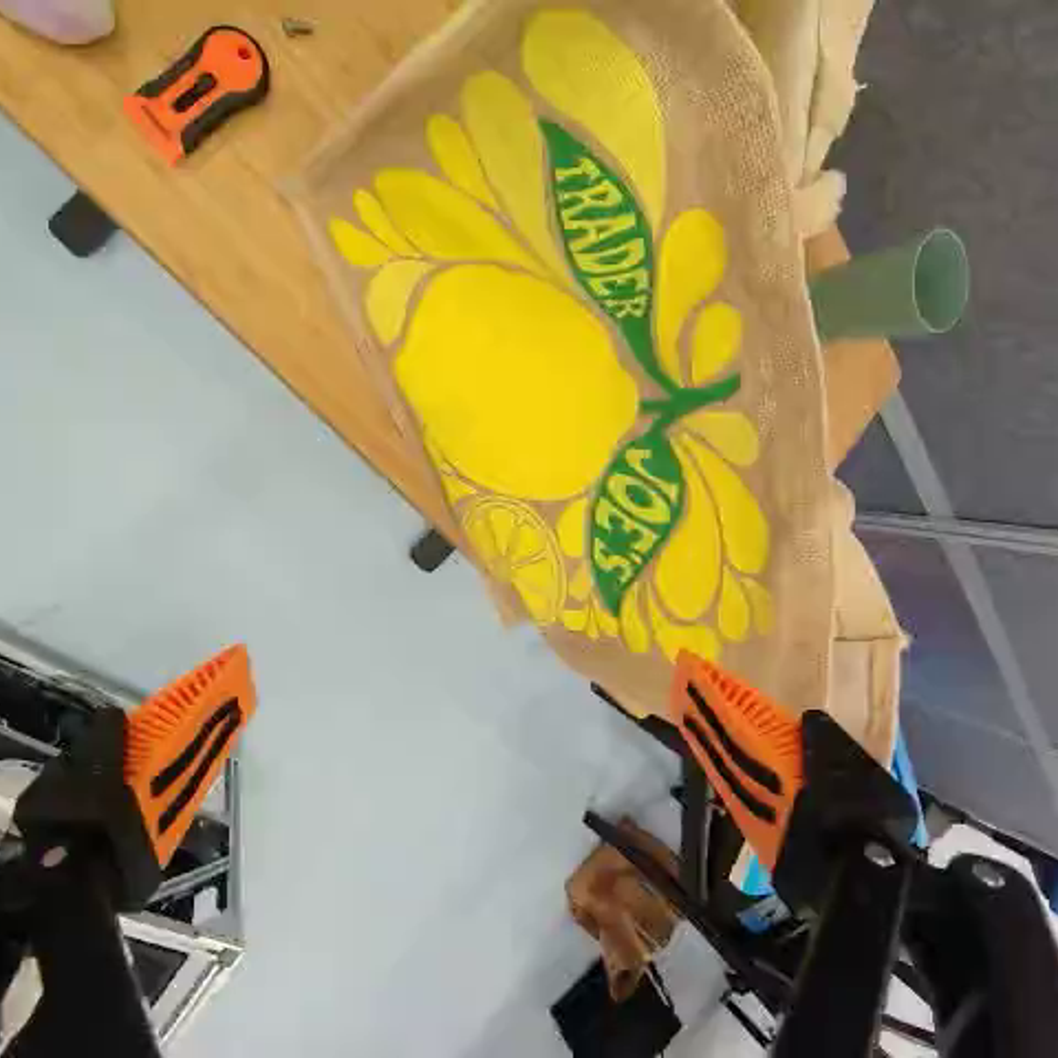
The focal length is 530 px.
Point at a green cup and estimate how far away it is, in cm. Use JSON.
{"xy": [898, 292], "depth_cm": 45.2}
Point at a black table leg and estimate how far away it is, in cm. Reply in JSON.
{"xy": [80, 225], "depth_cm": 82.9}
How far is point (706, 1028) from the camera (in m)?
1.99
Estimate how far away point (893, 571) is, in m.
1.11
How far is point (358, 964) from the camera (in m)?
1.37
